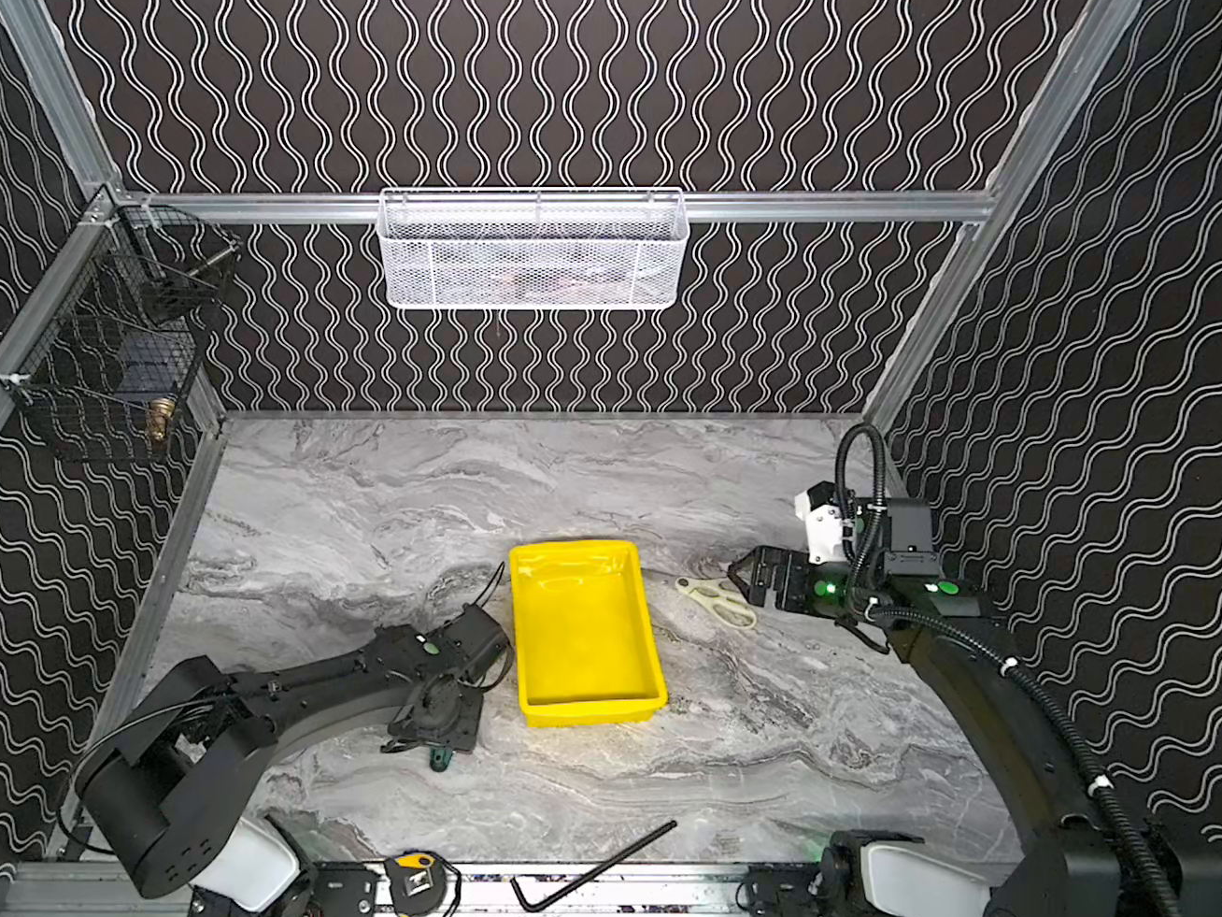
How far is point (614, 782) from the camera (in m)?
0.847
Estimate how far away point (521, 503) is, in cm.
111.4
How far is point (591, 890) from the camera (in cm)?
76.8
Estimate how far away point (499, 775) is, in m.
0.849
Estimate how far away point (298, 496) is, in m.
1.127
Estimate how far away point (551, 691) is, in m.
0.927
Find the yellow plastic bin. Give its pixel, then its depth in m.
(587, 644), 0.940 m
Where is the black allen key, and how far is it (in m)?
(608, 862), 0.782 m
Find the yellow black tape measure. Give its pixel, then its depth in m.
(417, 878), 0.750 m
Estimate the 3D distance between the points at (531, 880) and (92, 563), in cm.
68.5
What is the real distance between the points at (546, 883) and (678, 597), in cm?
41.6
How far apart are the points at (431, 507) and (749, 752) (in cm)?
57.1
